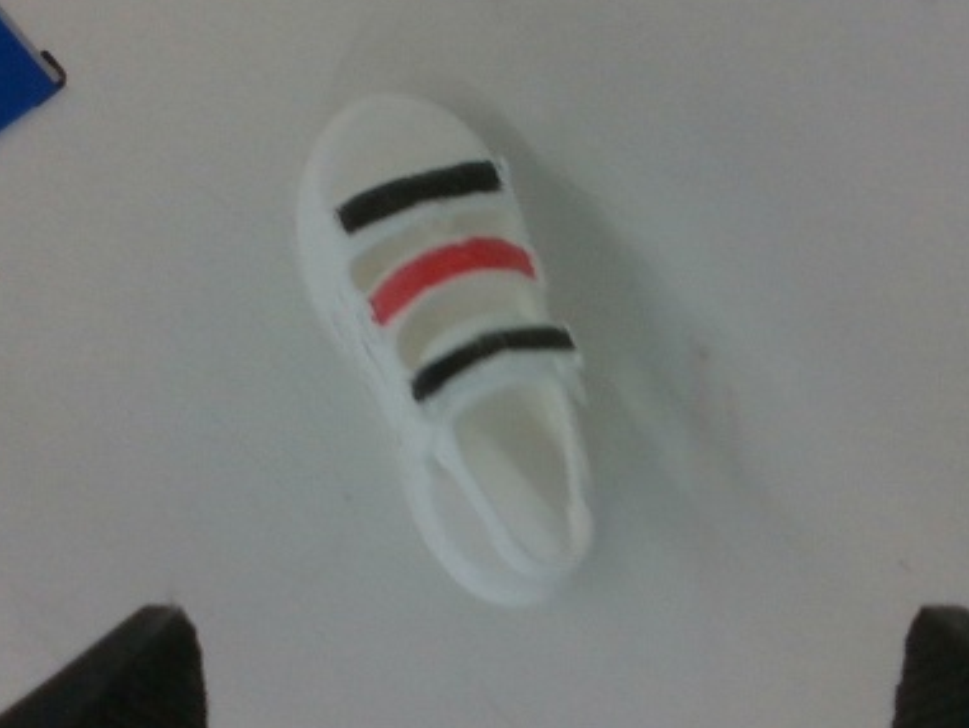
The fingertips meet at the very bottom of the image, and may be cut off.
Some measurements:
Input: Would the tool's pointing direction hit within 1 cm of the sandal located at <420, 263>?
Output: no
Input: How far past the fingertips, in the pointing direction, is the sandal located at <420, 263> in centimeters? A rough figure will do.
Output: Projected onto the approach axis, the distance from the fingertips to the sandal located at <420, 263> comes to 16 cm.
